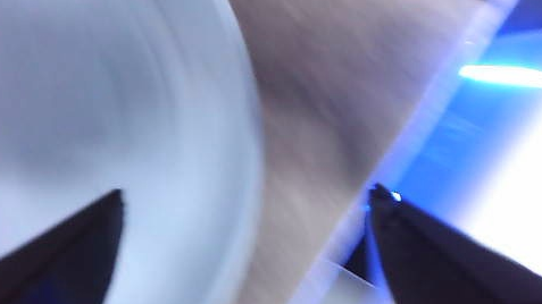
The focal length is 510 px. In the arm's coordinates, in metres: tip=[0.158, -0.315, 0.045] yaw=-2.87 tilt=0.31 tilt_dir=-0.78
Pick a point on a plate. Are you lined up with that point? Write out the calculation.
Plate: pixel (46, 53)
Going straight down, the gripper lands at: (270, 180)
Error right in the picture ≈ -0.070 m
Error up in the picture ≈ 0.041 m
Picture right, in the arm's axes = (cos(yaw), sin(yaw)) = (cos(-2.87), sin(-2.87)) = (-0.963, -0.268)
Picture up, in the arm's axes = (-sin(yaw), cos(yaw)) = (0.268, -0.963)
Move = error right * picture right + error up * picture up = -0.070 * (-0.963, -0.268) + 0.041 * (0.268, -0.963) = (0.078, -0.021) m
Goal = tip + move = (0.158, -0.315) + (0.078, -0.021) = (0.236, -0.336) m
Length of the move = sqrt(0.078^2 + (-0.021)^2) = 0.081 m
Lined up (within 0.02 m)? 0.081 >= 0.02, so no
